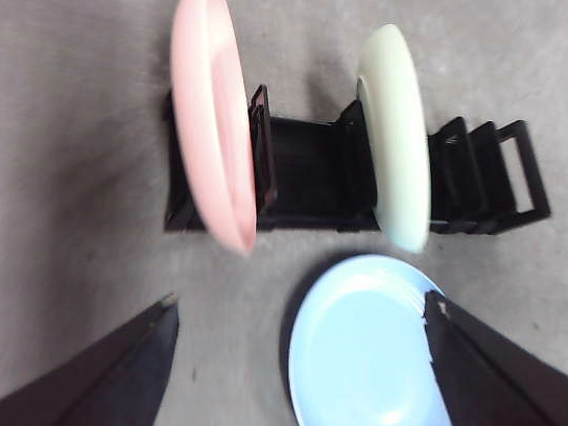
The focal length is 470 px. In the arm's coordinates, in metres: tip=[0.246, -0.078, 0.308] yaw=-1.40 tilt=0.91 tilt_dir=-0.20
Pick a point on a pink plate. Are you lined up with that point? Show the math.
Pink plate: at (216, 166)
Going straight down, the gripper lands at: (141, 391)
Offset right in the image ≈ 0.002 m
Offset up in the image ≈ 0.106 m
Image right, in the arm's axes = (cos(yaw), sin(yaw)) = (cos(-1.40), sin(-1.40)) = (0.170, -0.985)
Image up, in the arm's axes = (-sin(yaw), cos(yaw)) = (0.985, 0.170)
Move = offset right × image right + offset up × image up = 0.002 × (0.170, -0.985) + 0.106 × (0.985, 0.170) = (0.105, 0.016) m
Goal = tip + move = (0.246, -0.078) + (0.105, 0.016) = (0.351, -0.062) m
Distance to move = √(0.105² + 0.016²) = 0.106 m
Lined up (within 0.02 m)? 0.106 ≥ 0.02, so no
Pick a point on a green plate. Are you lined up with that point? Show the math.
Green plate: at (399, 135)
Going straight down, the gripper lands at: (141, 391)
Offset right in the image ≈ 0.126 m
Offset up in the image ≈ 0.157 m
Image right, in the arm's axes = (cos(yaw), sin(yaw)) = (cos(-1.40), sin(-1.40)) = (0.170, -0.985)
Image up, in the arm's axes = (-sin(yaw), cos(yaw)) = (0.985, 0.170)
Move = offset right × image right + offset up × image up = 0.126 × (0.170, -0.985) + 0.157 × (0.985, 0.170) = (0.176, -0.097) m
Goal = tip + move = (0.246, -0.078) + (0.176, -0.097) = (0.422, -0.175) m
Distance to move = √(0.176² + (-0.097)²) = 0.201 m
Lined up (within 0.02 m)? 0.201 ≥ 0.02, so no
